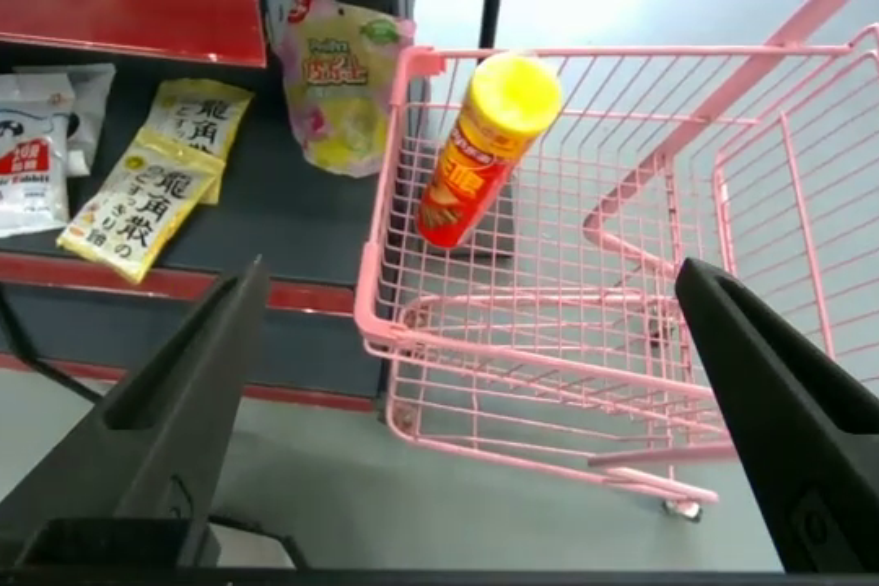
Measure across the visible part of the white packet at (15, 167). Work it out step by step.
Actual size ≈ 21.0 cm
Endpoints: (11, 75), (18, 233)
Apparent size = √((18 - 11)² + (233 - 75)²) = 158 px
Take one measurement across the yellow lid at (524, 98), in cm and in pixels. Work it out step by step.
Actual size ≈ 6.6 cm
Endpoints: (481, 65), (553, 120)
Apparent size = √((553 - 481)² + (120 - 65)²) = 91 px
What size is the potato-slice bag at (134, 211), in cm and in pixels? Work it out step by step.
Actual size ≈ 18.4 cm
Endpoints: (98, 261), (184, 145)
Apparent size = √((184 - 98)² + (261 - 145)²) = 144 px
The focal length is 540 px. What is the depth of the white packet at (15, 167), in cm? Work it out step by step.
Depth = focal length × actual size / apparent size = 540 × 21.0 / 158 = 71.8 cm
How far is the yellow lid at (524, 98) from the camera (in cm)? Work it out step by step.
Depth = focal length × actual size / apparent size = 540 × 6.6 / 91 = 39.2 cm
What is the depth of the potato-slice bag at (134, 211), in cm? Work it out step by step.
Depth = focal length × actual size / apparent size = 540 × 18.4 / 144 = 69.0 cm
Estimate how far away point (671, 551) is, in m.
1.022
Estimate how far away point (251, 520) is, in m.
1.023
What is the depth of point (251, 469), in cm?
105.2
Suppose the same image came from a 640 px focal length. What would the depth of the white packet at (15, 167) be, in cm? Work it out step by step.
Depth = focal length × actual size / apparent size = 640 × 21.0 / 158 = 85.1 cm
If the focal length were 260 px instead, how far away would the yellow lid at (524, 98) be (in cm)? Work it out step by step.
Depth = focal length × actual size / apparent size = 260 × 6.6 / 91 = 18.9 cm
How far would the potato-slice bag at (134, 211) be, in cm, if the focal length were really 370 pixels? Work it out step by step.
Depth = focal length × actual size / apparent size = 370 × 18.4 / 144 = 47.3 cm
